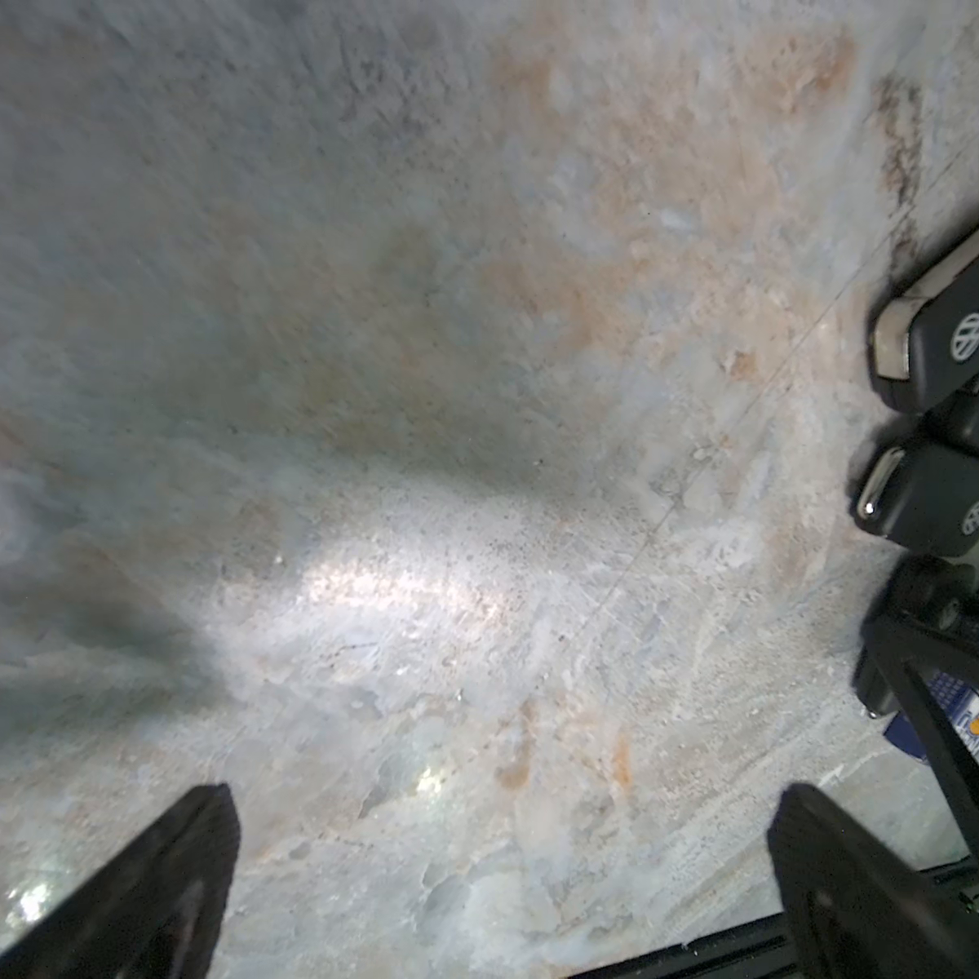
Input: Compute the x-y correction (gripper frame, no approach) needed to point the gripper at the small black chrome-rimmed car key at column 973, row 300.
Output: right by 12.8 cm / up by 6.6 cm
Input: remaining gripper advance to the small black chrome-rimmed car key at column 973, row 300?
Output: 9.2 cm
